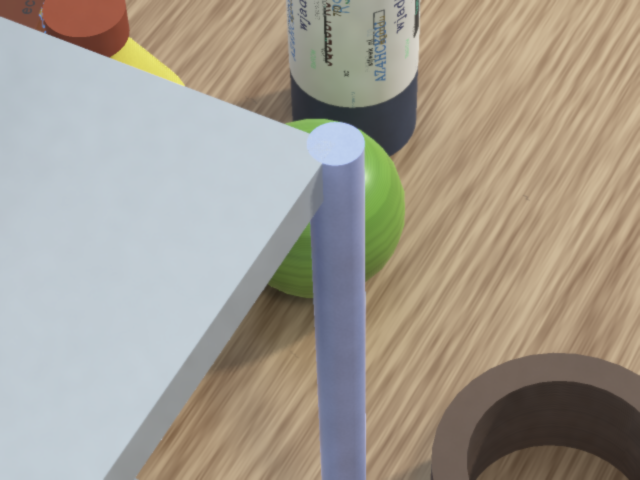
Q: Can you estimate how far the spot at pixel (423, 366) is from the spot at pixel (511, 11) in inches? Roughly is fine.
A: 9
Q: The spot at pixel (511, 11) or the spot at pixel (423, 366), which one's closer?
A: spot at pixel (423, 366)
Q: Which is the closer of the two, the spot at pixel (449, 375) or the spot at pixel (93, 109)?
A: spot at pixel (93, 109)
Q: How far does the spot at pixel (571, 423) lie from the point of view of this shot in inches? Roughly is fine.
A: 27
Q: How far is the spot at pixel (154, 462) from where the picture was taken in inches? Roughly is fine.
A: 28
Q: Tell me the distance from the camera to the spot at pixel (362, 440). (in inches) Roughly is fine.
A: 23
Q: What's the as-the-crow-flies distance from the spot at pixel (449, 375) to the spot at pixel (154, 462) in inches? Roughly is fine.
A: 5
